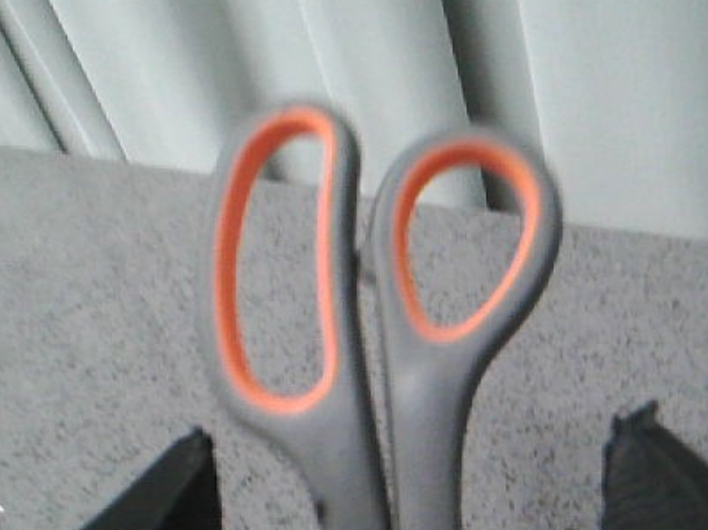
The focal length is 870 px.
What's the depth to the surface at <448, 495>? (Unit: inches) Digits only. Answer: 6.3
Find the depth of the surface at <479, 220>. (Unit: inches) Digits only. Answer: 17.2
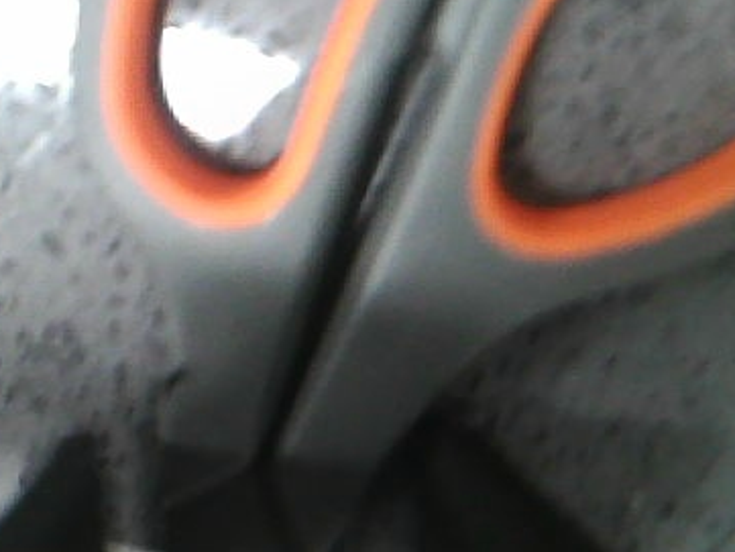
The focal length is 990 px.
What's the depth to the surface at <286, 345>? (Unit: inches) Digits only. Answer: 4.4
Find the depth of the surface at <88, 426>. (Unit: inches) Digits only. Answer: 4.9
